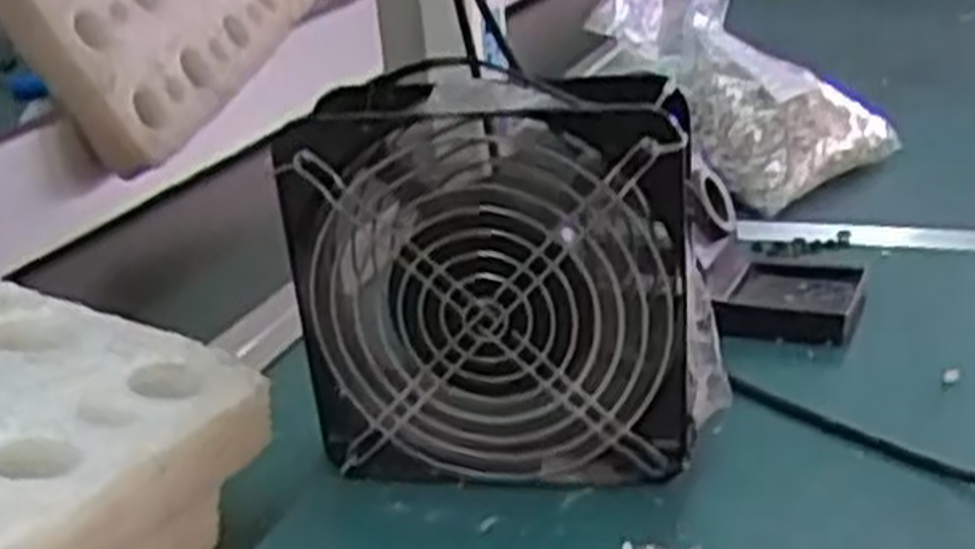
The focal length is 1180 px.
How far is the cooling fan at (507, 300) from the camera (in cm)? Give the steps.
Opposite edges: (460, 62), (462, 482)
Physical size ~ 16.6 cm
Apparent size = sqrt((462 - 460)**2 + (482 - 62)**2) = 420 px
Depth = focal length * physical size / apparent size = 1180 * 16.6 / 420 = 46.6 cm
